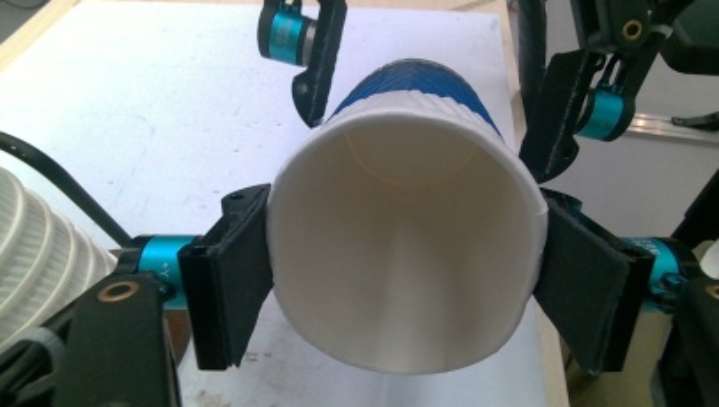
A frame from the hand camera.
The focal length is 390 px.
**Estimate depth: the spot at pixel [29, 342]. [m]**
It's about 0.062 m away.

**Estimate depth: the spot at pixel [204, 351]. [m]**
It's about 0.075 m away.

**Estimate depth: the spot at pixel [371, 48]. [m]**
It's about 0.386 m away.

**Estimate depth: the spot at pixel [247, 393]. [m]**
It's about 0.208 m away.

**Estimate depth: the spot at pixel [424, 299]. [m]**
It's about 0.109 m away.

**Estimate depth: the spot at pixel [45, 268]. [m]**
It's about 0.152 m away.

